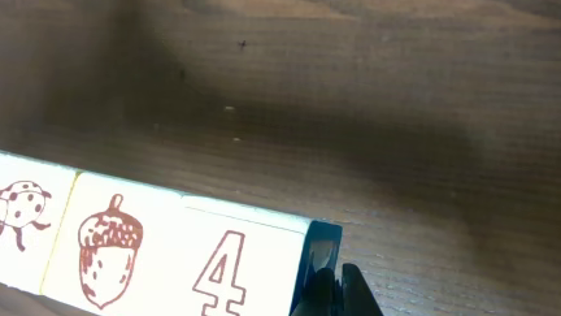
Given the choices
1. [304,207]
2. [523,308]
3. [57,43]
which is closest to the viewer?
[523,308]

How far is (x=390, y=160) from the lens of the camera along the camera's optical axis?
183mm

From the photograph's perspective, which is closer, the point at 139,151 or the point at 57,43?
the point at 139,151

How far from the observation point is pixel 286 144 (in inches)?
8.03

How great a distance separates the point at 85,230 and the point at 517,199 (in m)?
0.15

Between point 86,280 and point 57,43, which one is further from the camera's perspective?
point 57,43

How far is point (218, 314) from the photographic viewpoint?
9.1 cm

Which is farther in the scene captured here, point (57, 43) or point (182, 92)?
point (57, 43)

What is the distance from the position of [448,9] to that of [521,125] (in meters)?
0.06

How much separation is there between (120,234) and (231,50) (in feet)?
0.48

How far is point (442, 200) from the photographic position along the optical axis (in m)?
0.17

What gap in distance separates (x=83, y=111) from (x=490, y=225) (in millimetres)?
227

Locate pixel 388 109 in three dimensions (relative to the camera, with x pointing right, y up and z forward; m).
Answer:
(0.050, 0.022, 0.188)

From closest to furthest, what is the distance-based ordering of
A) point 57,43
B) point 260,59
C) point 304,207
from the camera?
point 304,207 → point 260,59 → point 57,43

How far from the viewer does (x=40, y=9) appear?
29.2cm

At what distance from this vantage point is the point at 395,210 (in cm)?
17.8

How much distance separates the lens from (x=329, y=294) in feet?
0.26

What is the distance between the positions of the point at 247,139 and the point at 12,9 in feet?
0.69

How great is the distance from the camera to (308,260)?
3.48 inches

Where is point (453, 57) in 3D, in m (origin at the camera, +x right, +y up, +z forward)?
(0.078, 0.045, 0.181)

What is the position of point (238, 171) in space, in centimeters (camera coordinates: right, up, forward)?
(-2.0, -0.6, 21.1)

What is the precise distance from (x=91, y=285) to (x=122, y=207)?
1.9 cm

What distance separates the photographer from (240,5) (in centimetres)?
23.2
